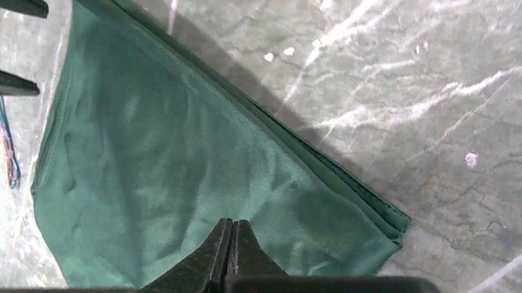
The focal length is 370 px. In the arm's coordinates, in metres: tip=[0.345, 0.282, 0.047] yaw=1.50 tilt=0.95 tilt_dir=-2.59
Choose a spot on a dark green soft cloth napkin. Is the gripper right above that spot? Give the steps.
Dark green soft cloth napkin: at (169, 157)
Going straight down, the gripper lands at: (278, 213)
Offset right in the image ≈ -0.078 m
Offset up in the image ≈ 0.023 m
Image right, in the arm's axes = (cos(yaw), sin(yaw)) = (cos(1.50), sin(1.50)) = (0.071, 0.997)
Image up, in the arm's axes = (-sin(yaw), cos(yaw)) = (-0.997, 0.071)
Move = offset right × image right + offset up × image up = -0.078 × (0.071, 0.997) + 0.023 × (-0.997, 0.071) = (-0.028, -0.076) m
Target = tip + move = (0.345, 0.282) + (-0.028, -0.076) = (0.317, 0.206) m
Distance to move = √((-0.028)² + (-0.076)²) = 0.081 m
Lined up (within 0.02 m)? 0.081 ≥ 0.02, so no
